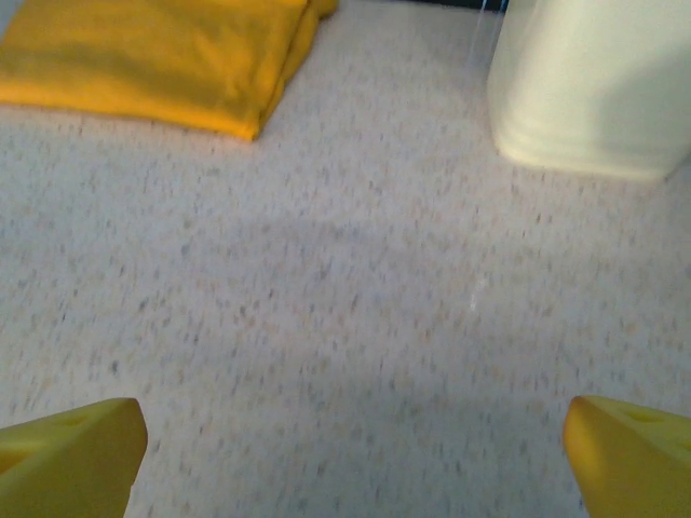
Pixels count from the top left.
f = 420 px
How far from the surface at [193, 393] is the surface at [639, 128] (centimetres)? Approximately 27.2 centimetres.
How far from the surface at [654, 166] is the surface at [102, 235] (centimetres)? Approximately 32.5 centimetres.
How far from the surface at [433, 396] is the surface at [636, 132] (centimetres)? Approximately 19.4 centimetres.
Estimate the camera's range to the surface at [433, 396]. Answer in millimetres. Approximately 178 millimetres.
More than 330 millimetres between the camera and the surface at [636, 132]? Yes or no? No.
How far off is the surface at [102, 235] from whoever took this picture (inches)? Approximately 8.8 inches.
